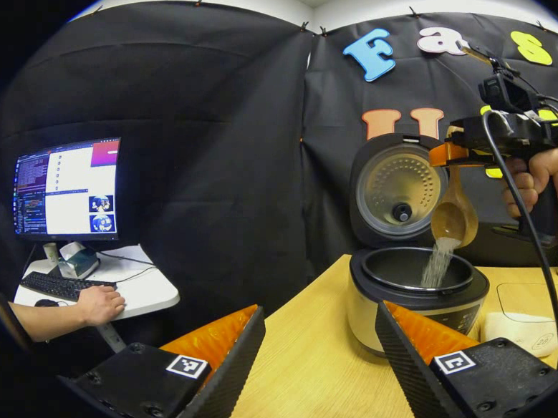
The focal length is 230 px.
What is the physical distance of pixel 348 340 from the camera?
31.0 centimetres

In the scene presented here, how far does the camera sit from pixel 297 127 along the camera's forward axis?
3.035 ft

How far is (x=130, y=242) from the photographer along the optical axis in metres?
0.719

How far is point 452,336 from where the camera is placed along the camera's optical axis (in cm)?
6.8

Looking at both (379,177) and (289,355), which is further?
(379,177)

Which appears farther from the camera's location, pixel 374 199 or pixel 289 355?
pixel 374 199

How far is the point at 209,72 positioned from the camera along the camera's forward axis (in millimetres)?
706

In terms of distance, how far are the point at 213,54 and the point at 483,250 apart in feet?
4.230

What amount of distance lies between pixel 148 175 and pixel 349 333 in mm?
802

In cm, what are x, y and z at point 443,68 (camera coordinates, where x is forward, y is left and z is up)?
(51.4, -56.3, 61.0)

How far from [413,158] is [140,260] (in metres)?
0.761

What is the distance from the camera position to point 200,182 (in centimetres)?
80.7

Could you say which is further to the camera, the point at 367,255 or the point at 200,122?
the point at 200,122

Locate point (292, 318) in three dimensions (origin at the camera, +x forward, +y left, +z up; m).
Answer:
(0.396, -0.018, -0.241)

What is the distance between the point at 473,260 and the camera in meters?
0.529

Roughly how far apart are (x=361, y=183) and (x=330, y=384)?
1.235 feet

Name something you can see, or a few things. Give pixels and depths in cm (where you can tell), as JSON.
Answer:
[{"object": "wooden spoon", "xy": [453, 220]}, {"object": "rice cooker", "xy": [416, 297], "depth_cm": 21.5}, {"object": "monitor", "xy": [67, 188]}, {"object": "wooden table", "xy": [309, 376], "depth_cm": 23.4}, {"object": "white lidded container", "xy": [520, 329]}]

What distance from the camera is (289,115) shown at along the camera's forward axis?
90.3 centimetres
